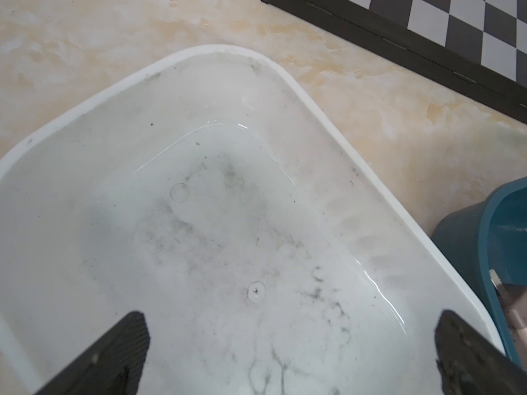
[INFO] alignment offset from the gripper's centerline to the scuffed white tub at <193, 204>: Left by 6.7 centimetres, down by 2.4 centimetres
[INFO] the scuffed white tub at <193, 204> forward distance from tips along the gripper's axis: 10.2 centimetres
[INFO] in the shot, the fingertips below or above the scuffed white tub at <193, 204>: Below
